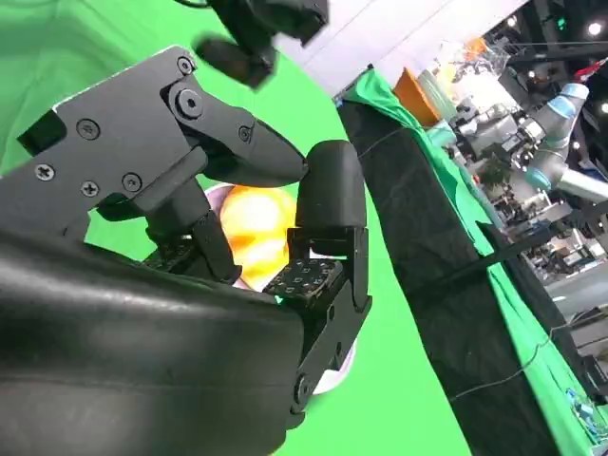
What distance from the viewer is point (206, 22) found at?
535 mm

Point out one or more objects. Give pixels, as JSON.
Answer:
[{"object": "bread", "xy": [251, 226]}]

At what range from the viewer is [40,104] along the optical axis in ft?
0.835

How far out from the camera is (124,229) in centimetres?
25.5

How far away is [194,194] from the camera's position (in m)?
0.126

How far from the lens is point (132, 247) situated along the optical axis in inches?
10.02

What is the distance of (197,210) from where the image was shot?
5.00 inches
